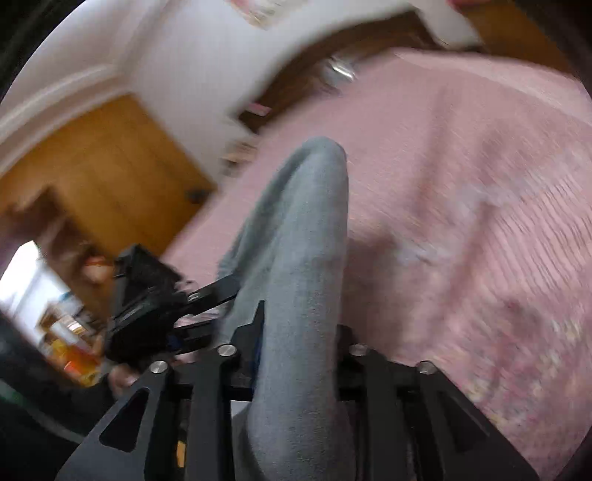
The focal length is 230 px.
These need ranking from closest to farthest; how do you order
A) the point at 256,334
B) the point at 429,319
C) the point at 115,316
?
the point at 256,334, the point at 429,319, the point at 115,316

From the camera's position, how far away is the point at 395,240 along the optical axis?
0.628 feet

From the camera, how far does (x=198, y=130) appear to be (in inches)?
79.12

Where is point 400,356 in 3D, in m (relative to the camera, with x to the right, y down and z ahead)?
(0.064, 0.070, 0.121)

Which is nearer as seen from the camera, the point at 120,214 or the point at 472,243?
the point at 472,243

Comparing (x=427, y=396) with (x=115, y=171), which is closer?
(x=427, y=396)

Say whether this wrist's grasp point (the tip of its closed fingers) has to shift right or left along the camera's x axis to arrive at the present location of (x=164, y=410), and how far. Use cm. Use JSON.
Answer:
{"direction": "left", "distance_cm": 4.2}

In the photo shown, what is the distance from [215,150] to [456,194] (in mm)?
2431

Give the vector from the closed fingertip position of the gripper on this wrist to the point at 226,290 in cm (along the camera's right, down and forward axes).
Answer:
(-6.7, 0.6, 7.2)

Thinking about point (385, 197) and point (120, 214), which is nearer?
point (385, 197)

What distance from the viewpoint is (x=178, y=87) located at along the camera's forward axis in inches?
65.64

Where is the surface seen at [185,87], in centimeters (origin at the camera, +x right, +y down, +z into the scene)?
(-111.5, -156.2, 167.0)

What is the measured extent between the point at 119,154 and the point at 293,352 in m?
2.370

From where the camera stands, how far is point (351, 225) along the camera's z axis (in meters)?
0.249

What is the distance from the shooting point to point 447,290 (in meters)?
0.128

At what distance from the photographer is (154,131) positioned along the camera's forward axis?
1853 millimetres

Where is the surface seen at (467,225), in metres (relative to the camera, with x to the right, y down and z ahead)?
(0.136, -0.015, 0.145)

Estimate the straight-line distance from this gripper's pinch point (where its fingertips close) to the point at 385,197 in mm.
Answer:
176

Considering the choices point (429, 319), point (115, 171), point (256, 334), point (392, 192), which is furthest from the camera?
point (115, 171)

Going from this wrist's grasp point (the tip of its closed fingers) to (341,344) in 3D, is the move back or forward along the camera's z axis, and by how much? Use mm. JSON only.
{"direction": "back", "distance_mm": 48}

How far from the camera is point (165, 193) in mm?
1911

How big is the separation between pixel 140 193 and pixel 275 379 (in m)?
2.204

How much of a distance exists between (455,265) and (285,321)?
13.0cm

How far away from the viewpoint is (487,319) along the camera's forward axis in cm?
9.5

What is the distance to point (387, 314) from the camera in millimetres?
150

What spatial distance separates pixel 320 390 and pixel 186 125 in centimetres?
260.1

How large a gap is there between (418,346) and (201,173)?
2.618 meters
